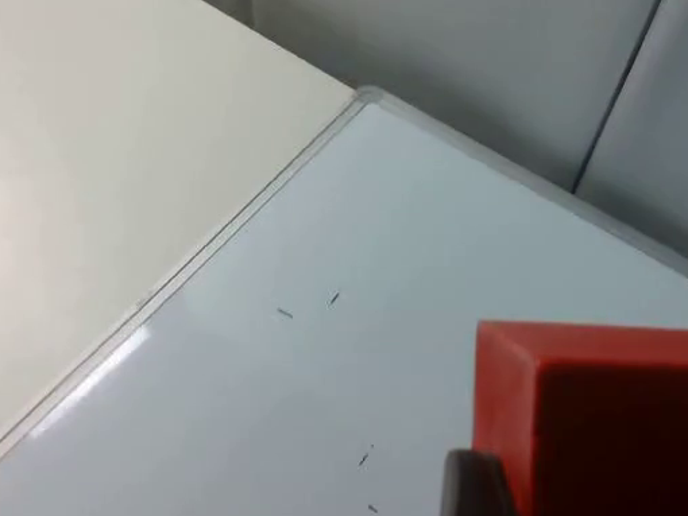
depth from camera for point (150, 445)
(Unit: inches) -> Looks like 22.9 inches.
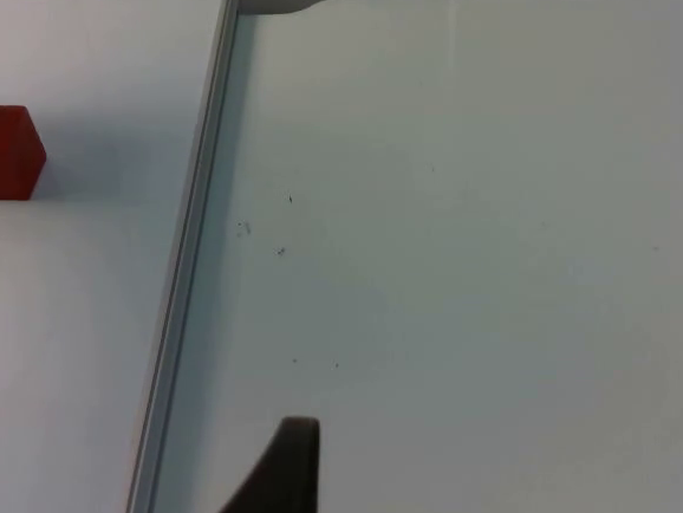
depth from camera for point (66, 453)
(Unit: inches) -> Looks like 16.1 inches.
